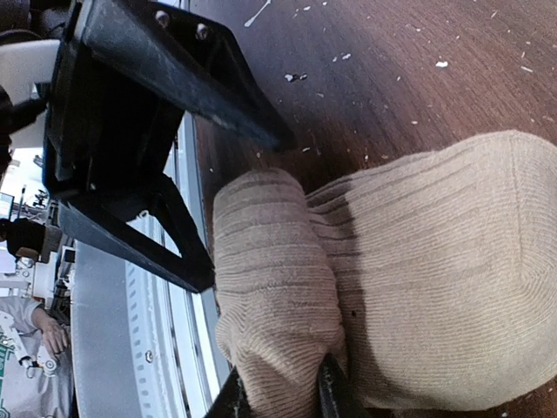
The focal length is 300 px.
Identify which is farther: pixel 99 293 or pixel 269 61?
pixel 99 293

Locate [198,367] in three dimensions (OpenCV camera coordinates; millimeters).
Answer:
(-51, 97, 156)

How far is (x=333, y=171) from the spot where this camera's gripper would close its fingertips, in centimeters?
7.8

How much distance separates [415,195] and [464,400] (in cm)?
6.4

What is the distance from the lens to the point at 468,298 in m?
0.065

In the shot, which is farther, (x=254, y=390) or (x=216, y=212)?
(x=216, y=212)

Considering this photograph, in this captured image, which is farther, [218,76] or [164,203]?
[164,203]

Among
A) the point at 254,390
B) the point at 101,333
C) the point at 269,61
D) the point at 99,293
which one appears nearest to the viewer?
the point at 254,390

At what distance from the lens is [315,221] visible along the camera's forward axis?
10.6cm

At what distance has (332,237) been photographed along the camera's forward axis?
3.97 inches

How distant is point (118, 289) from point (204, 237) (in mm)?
161

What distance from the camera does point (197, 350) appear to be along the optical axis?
0.525 feet

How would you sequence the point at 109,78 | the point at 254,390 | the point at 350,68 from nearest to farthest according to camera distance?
the point at 254,390, the point at 109,78, the point at 350,68

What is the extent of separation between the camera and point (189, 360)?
16.2 cm

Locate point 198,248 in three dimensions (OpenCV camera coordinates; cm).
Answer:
(-3.8, 1.9, 13.0)

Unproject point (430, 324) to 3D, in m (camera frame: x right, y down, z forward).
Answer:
(0.041, 0.033, 0.071)

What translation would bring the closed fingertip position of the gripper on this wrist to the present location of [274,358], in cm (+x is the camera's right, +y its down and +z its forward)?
(-0.4, -1.6, -2.3)

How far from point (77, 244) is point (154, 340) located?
46.4cm

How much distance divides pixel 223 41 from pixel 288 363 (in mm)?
116

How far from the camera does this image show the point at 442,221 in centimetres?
7.6

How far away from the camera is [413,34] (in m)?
0.105

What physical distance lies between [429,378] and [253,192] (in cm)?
8.1

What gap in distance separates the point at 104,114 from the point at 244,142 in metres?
0.084

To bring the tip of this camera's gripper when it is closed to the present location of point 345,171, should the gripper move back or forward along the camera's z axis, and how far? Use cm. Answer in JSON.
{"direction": "forward", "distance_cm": 2.5}

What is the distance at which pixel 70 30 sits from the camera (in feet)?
0.256

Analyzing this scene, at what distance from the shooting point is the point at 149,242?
116 millimetres

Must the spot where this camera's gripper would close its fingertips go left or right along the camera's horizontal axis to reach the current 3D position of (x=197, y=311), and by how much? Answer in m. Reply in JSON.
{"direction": "left", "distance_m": 0.054}
